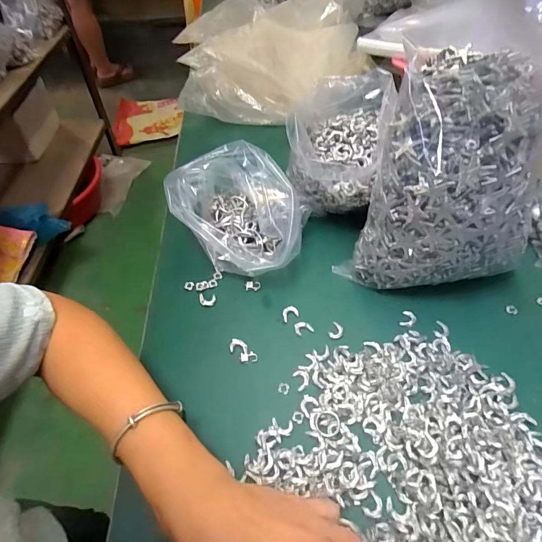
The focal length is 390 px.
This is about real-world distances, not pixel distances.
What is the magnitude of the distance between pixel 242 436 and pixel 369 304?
192 millimetres

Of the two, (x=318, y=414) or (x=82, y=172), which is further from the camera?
(x=82, y=172)

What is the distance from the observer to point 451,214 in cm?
34.0

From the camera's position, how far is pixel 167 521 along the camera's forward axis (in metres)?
0.253

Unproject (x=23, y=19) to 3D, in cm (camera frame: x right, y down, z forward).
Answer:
(-78.7, -79.9, 116.1)

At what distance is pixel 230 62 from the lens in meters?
0.607

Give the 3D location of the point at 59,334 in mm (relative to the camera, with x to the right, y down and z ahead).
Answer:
(-176, 52, 320)

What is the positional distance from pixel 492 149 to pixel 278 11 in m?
0.693

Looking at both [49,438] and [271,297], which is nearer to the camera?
[271,297]

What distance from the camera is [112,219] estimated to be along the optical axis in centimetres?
144.8

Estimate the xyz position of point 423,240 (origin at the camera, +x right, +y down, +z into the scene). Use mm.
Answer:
(137, -28, 364)

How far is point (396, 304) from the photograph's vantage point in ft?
1.432

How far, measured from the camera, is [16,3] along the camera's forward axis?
1.143m

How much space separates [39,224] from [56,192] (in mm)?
386

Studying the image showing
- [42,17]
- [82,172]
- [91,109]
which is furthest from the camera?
[91,109]

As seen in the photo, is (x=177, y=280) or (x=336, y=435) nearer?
(x=336, y=435)

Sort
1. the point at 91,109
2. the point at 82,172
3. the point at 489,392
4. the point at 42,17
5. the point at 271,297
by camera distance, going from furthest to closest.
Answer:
the point at 91,109 → the point at 82,172 → the point at 42,17 → the point at 271,297 → the point at 489,392

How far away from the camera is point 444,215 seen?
34.1 cm

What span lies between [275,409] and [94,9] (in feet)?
8.780

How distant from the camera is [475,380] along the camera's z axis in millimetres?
382

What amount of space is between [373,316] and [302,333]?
0.256 feet

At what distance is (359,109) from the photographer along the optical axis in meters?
0.481

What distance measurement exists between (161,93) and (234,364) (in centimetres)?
204.2
